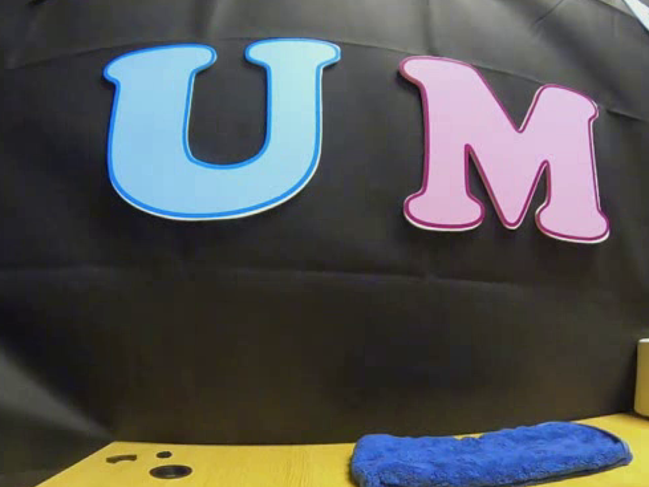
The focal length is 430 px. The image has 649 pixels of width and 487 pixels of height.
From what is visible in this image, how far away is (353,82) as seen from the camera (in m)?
0.582

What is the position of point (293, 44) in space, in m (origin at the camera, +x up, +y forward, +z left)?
(0.345, 0.574, 0.043)

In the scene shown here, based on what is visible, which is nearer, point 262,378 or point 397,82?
point 262,378

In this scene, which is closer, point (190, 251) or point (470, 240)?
point (190, 251)

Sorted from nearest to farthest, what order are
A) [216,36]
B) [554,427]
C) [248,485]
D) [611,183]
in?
[248,485] → [554,427] → [216,36] → [611,183]

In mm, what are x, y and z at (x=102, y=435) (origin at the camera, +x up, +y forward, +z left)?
(-297, 496, 329)

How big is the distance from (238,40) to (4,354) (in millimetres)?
616

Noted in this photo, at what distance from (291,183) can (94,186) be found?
0.263 metres

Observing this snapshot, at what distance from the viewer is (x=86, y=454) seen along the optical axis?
481mm

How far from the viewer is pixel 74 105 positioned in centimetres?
51.7

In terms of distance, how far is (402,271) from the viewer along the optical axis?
1.850 ft

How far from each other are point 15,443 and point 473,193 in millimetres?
790

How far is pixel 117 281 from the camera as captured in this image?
1.683 ft

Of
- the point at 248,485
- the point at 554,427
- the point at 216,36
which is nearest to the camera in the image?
the point at 248,485

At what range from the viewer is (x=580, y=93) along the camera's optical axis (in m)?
0.639

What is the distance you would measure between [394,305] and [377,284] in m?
0.040

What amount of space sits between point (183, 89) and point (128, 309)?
351 millimetres

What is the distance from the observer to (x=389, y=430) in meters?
0.544

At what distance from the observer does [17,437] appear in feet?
1.443

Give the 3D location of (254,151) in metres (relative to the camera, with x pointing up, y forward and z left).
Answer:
(0.140, 0.545, 0.090)

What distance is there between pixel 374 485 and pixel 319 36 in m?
0.681

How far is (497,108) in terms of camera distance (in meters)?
0.605

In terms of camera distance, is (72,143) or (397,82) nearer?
(72,143)
